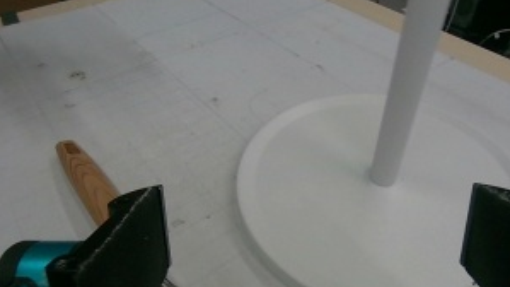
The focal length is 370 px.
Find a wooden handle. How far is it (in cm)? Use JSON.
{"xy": [94, 187], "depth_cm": 24.7}
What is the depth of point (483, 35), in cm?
151.8
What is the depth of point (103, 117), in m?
0.34
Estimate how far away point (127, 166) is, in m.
0.29
